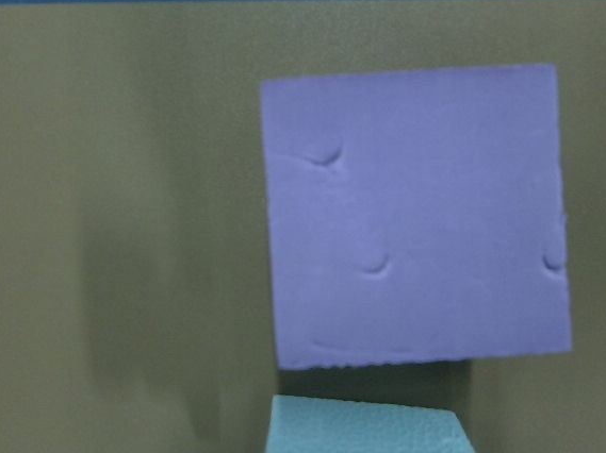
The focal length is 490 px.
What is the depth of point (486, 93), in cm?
10.1
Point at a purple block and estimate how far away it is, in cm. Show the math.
Pixel: (416, 214)
Edge pixels: (270, 225), (562, 207)
Size in pixels = √((562 - 270)² + (225 - 207)²) = 293 px
True size ≈ 6.0 cm
Distance = focal length · true size / size in pixels = 490 · 6.0 / 293 = 10.0 cm
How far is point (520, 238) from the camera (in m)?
0.101
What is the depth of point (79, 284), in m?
0.162
